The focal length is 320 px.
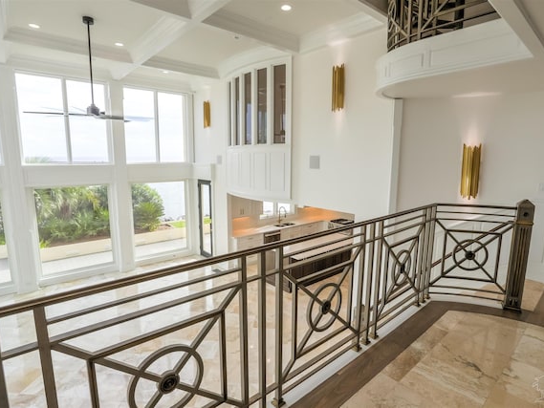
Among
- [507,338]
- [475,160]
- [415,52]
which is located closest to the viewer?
[507,338]

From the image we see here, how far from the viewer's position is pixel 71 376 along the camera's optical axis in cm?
452

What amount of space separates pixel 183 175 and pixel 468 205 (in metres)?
7.73

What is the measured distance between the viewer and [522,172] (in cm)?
421

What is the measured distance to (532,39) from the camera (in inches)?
90.9

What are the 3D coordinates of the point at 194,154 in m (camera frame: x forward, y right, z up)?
(9.55, -2.28, 1.47)

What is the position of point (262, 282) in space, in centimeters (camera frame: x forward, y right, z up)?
(182, -5, -44)

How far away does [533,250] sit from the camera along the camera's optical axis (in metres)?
4.10

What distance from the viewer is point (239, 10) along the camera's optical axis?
450cm

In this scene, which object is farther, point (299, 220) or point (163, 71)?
point (299, 220)

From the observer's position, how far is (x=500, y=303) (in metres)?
3.21

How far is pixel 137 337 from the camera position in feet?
4.95

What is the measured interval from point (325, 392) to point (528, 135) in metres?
4.22

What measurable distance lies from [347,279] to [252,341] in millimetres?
3191

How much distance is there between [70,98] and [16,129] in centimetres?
130

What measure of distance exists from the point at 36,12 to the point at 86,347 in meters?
5.13

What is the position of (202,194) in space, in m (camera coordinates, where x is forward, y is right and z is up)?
(9.48, -2.04, 0.28)

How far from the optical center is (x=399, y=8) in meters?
3.71

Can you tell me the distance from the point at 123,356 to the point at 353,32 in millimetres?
6061

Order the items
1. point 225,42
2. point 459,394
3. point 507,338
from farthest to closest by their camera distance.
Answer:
point 225,42 → point 507,338 → point 459,394

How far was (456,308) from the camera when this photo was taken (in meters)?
3.14

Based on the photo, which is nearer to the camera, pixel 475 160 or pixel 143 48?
pixel 475 160

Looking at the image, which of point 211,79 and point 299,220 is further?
point 299,220
